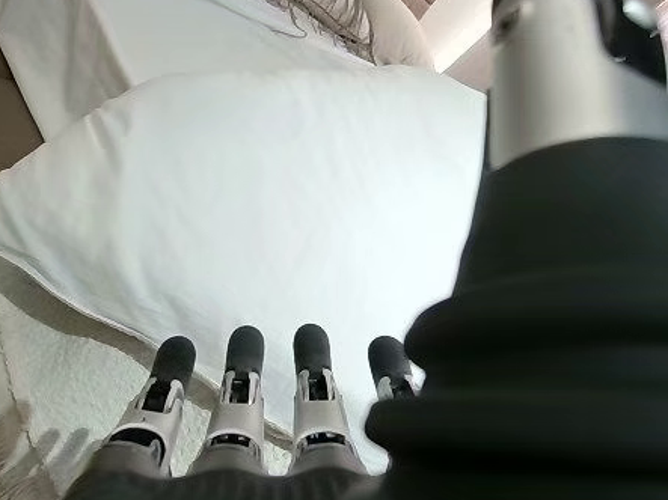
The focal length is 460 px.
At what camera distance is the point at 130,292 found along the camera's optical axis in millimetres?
345

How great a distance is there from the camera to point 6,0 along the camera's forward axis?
585mm

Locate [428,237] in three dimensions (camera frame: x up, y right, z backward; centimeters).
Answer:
(1.5, 10.9, -55.9)

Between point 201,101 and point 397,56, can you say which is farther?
point 397,56

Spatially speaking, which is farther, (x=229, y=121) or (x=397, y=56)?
(x=397, y=56)

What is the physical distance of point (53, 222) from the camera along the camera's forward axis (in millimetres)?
352

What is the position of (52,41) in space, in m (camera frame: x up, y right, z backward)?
(0.278, -0.374, -0.564)

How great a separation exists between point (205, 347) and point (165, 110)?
233 millimetres

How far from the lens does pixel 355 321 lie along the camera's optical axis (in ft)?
1.333

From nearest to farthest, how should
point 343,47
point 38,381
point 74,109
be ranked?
point 38,381, point 74,109, point 343,47

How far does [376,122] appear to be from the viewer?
0.670m

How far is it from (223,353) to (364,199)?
250 millimetres

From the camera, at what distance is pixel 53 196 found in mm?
358

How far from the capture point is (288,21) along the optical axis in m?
1.079

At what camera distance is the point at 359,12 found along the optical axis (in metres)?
1.376

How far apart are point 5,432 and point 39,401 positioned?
3.7cm

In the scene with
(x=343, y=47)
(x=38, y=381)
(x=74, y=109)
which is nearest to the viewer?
(x=38, y=381)

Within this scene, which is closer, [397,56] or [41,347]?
[41,347]

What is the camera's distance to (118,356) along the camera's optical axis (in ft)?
1.164

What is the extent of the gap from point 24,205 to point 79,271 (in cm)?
7.6

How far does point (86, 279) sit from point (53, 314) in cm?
5.1

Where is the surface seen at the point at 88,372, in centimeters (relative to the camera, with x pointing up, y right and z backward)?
(-9.8, -19.5, -35.2)

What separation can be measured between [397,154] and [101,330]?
44.3cm
